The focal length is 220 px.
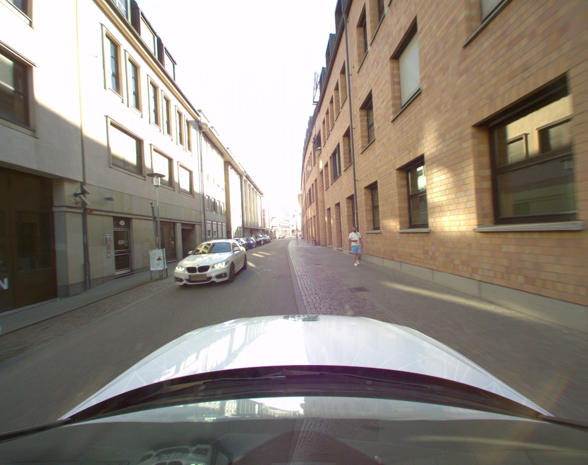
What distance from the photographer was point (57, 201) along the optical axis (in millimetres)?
7741

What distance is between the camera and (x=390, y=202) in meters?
7.88

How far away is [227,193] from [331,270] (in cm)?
2409

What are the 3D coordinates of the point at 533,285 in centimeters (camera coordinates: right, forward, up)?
(377, 352, -86)

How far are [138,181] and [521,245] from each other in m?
14.8

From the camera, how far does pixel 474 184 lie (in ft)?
14.9

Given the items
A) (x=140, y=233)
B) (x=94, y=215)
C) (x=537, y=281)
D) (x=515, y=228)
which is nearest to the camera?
(x=537, y=281)

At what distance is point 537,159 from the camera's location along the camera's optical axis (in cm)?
367

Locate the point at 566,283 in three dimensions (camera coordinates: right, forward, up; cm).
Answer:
(380, 312, -73)

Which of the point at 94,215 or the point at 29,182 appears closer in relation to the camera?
the point at 29,182

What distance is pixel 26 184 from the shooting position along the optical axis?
692 centimetres

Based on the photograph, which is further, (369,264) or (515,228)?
(369,264)

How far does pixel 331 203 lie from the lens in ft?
57.5

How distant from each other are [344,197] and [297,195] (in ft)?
188

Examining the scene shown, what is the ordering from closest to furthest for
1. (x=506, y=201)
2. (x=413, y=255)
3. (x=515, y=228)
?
(x=515, y=228), (x=506, y=201), (x=413, y=255)

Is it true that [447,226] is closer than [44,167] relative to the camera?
Yes

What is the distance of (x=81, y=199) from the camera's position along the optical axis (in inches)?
321

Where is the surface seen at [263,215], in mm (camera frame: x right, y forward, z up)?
(-9108, 57599, 4019)

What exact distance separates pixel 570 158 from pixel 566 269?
1508 mm

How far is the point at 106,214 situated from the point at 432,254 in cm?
1237

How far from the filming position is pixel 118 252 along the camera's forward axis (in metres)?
10.2

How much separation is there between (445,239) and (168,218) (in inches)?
586

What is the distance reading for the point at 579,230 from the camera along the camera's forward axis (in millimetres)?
2938
